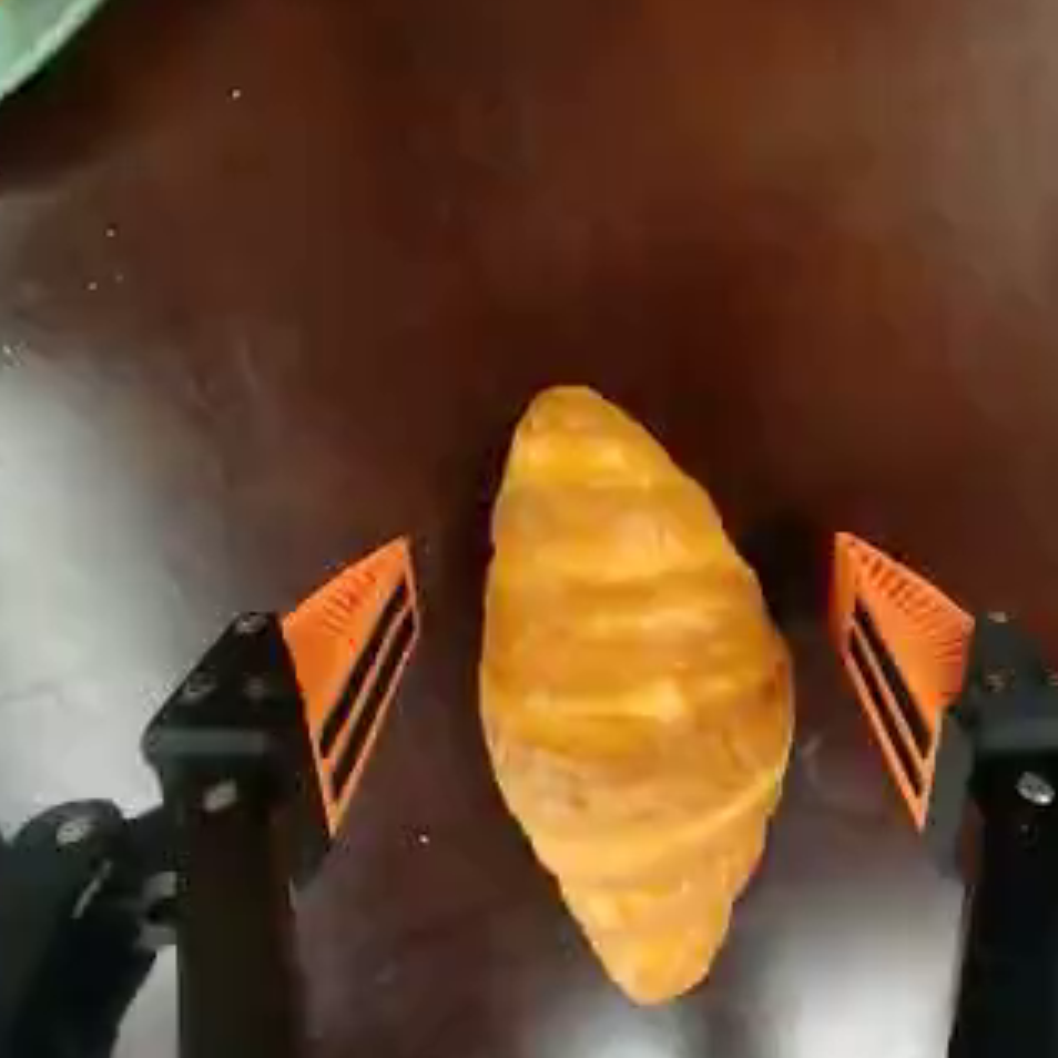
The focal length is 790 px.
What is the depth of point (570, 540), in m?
0.16
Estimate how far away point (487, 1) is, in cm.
17.5
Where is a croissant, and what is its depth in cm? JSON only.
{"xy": [637, 700], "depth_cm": 15.4}
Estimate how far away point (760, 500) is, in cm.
18.9
